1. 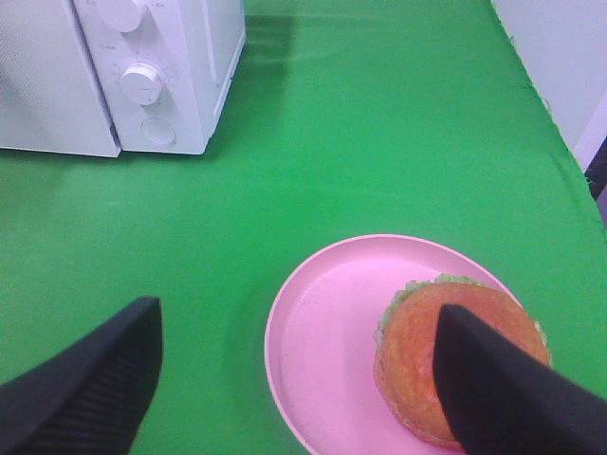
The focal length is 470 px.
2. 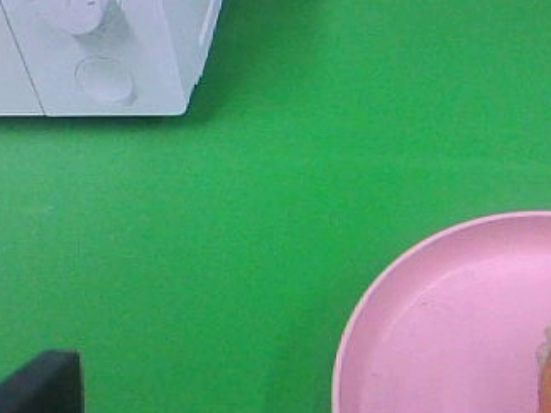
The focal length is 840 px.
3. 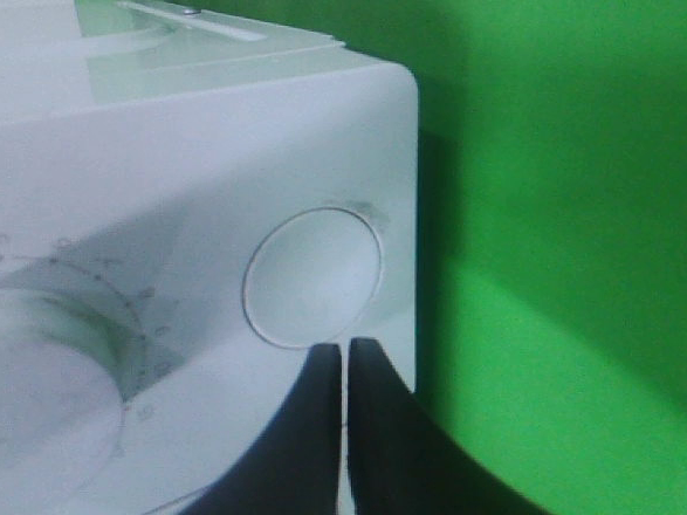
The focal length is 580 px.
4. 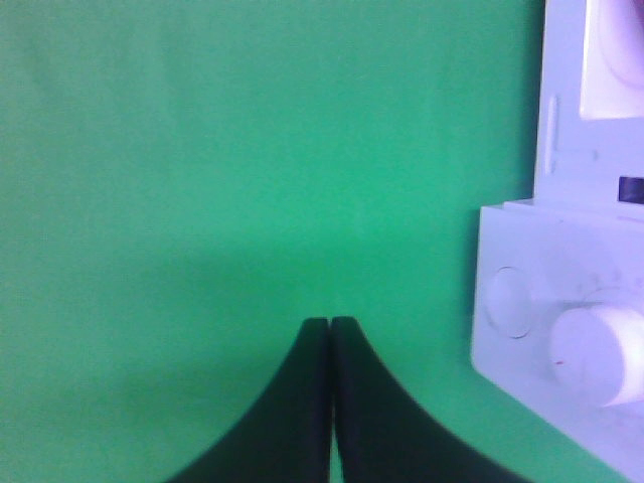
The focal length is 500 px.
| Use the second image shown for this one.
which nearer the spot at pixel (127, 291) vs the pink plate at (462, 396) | pink plate at (462, 396) |
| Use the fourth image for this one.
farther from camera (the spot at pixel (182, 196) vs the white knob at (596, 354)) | spot at pixel (182, 196) |
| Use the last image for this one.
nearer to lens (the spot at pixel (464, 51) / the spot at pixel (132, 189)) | spot at pixel (132, 189) |
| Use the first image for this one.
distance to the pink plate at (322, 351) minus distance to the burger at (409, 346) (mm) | 77 |
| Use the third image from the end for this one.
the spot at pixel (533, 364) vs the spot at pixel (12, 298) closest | spot at pixel (533, 364) |
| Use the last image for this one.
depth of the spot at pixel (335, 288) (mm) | 265 |
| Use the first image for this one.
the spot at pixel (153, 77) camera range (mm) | 452 |
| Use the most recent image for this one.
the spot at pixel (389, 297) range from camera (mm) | 277 |
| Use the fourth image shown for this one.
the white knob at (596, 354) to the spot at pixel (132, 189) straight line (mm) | 198 |
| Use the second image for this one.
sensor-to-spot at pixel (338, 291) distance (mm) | 442 |
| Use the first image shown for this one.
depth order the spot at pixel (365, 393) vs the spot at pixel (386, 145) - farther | spot at pixel (386, 145) |
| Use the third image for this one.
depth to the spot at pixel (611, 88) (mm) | 101 |
